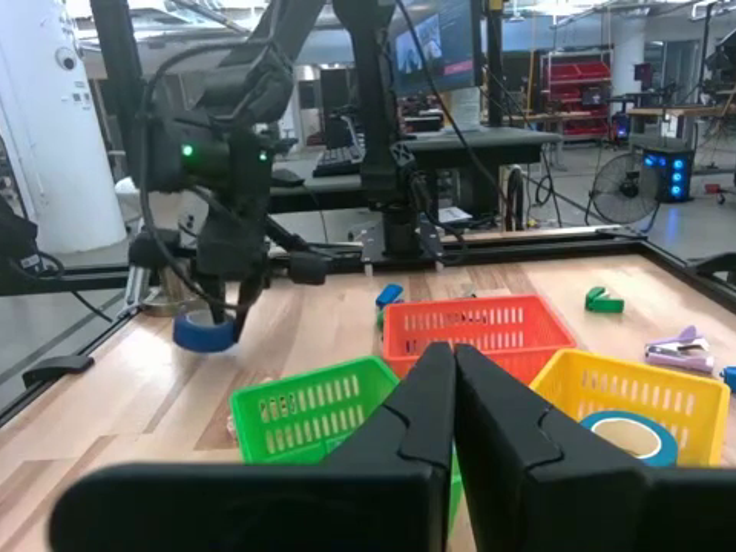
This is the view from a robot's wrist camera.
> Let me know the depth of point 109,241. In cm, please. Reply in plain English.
353.6 cm, roughly.
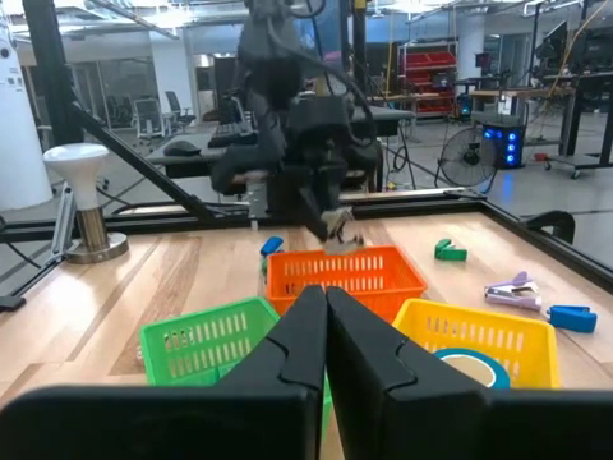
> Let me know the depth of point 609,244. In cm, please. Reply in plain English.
233.5 cm, roughly.
